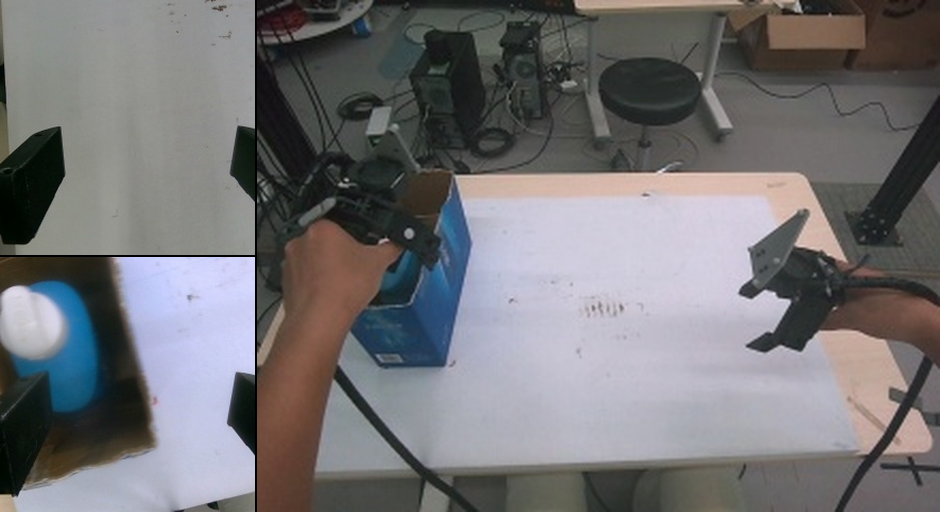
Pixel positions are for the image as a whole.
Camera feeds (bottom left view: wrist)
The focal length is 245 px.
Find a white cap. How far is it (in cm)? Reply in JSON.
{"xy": [30, 321], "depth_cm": 11.4}
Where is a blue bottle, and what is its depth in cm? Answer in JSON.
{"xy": [72, 371], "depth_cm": 14.6}
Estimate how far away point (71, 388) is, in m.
0.151
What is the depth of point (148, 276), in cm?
30.4
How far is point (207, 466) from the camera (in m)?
0.307
